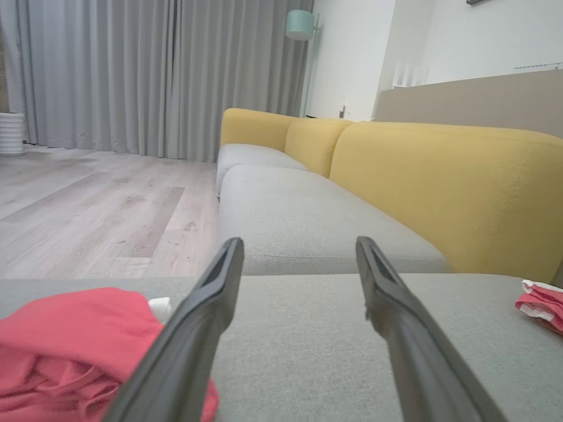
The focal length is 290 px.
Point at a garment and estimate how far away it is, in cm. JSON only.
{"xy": [37, 367], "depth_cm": 16.7}
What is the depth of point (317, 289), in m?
0.41
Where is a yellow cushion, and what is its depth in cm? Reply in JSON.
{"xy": [484, 186], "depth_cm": 71.3}
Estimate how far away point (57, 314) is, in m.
0.20
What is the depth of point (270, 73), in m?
3.43
